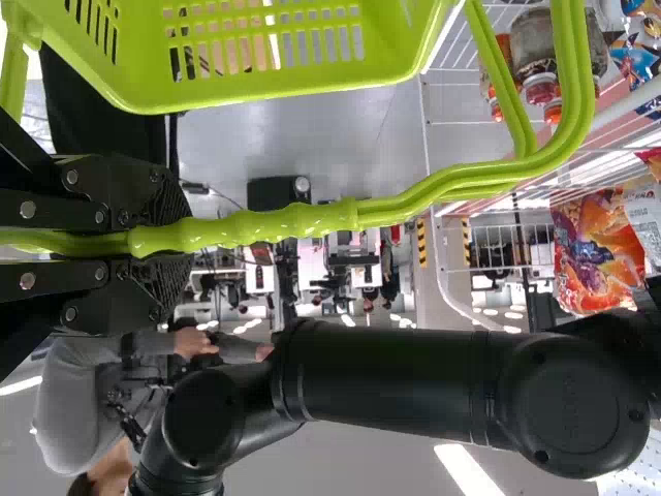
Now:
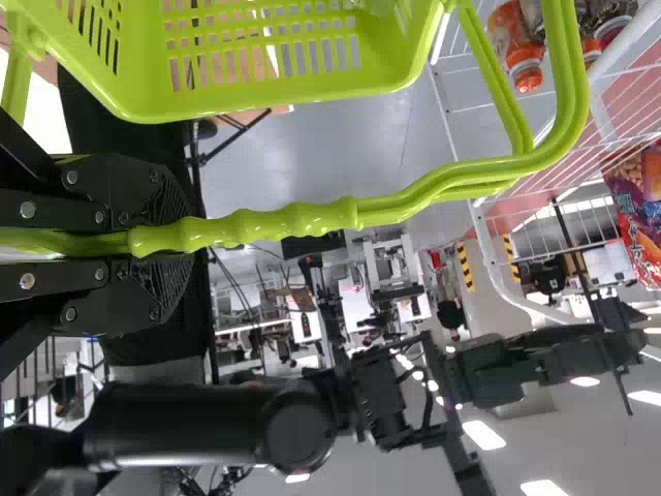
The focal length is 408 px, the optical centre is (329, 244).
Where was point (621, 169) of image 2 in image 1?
[565, 207]
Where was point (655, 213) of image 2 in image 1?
[582, 252]
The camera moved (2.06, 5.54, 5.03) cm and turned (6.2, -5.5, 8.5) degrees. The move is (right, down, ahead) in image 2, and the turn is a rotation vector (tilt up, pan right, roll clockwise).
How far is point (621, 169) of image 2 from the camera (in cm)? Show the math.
In image 1: (565, 207)
Lens distortion: small
Corrected for the turn = (565, 207) rotated by (-6.2, 5.5, -8.5) degrees = (613, 211)
Parallax in y = 211 − 169 = 42 px
Pixels from centre = 211 − 244 = -33 px
Depth = (focal length × move down − pixels from centre × move ahead) / parallax = (408 × 5.54 − (-33) × 5.03) / 42 = (2260.32 − (-165.99)) / 42 = 2426.31 / 42 = 57.8 cm
